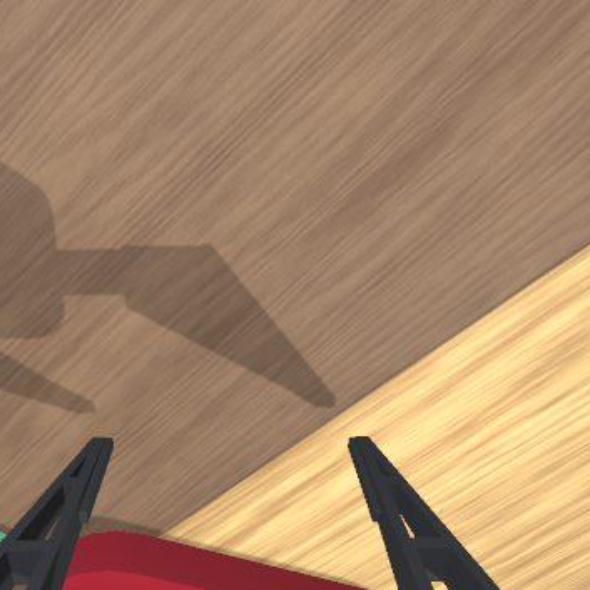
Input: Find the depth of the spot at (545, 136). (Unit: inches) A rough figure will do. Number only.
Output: 6
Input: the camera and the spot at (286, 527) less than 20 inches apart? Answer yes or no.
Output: yes
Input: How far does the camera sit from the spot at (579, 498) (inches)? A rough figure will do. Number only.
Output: 8
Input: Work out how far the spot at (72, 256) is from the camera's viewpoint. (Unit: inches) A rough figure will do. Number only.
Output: 6
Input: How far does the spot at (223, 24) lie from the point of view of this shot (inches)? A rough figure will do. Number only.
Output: 5
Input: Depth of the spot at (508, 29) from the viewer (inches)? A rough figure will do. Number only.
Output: 6
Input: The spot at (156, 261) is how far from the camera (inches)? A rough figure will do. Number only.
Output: 6
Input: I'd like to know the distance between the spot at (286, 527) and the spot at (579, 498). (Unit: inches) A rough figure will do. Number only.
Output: 5
